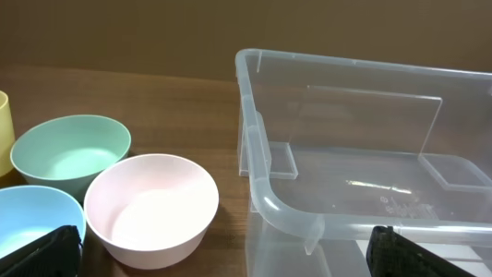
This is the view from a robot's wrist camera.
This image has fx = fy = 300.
### Estimate depth: the green bowl seen at (68, 149). (Unit: millimeters)
372

### Is the pink bowl seen at (152, 198)'s width bigger than 62 mm?
Yes

### The pink bowl seen at (152, 198) and the light blue bowl seen at (2, 220): which one is nearer to the camera?
light blue bowl

